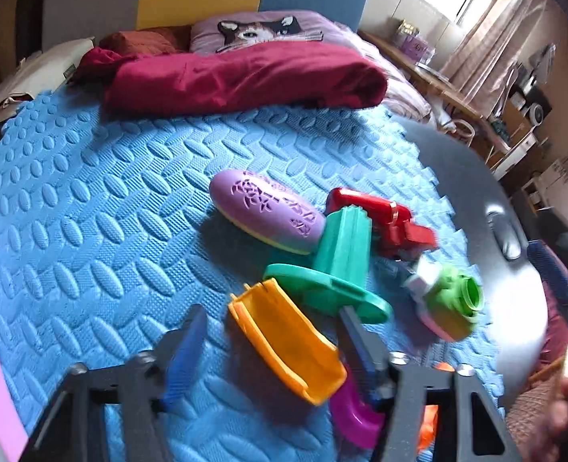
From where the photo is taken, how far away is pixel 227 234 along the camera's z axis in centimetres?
15.3

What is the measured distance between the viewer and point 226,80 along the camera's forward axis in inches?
7.91

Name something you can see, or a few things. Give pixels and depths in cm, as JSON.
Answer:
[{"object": "orange trough", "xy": [287, 346], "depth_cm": 10.9}, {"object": "blue mat", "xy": [84, 219], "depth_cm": 12.6}]

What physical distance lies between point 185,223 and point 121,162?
3.18 inches

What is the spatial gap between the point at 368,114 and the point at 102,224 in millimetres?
333

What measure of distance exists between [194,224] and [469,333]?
21.3 cm

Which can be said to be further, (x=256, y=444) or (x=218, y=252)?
(x=218, y=252)

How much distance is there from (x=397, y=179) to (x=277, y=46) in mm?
221

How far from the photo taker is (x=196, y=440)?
0.285 feet

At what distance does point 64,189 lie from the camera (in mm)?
130

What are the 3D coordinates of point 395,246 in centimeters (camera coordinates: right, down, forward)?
(7.9, 1.0, 16.1)

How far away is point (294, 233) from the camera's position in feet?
0.448

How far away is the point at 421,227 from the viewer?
164 mm

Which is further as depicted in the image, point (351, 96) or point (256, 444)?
point (351, 96)

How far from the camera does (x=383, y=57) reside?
784 mm

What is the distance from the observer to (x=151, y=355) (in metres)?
0.069

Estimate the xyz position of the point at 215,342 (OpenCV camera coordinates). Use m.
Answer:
(-0.036, 0.059, 0.118)
